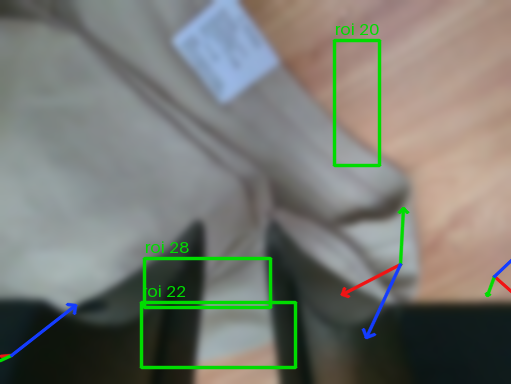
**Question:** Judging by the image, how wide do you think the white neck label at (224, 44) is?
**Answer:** Close to 2.8 cm.

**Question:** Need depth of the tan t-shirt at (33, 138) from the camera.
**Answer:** Close to 17.6 cm.

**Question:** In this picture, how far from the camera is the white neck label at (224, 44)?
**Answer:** Its depth is about 14.8 cm.

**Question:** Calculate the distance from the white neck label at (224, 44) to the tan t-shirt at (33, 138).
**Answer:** 9.4 cm

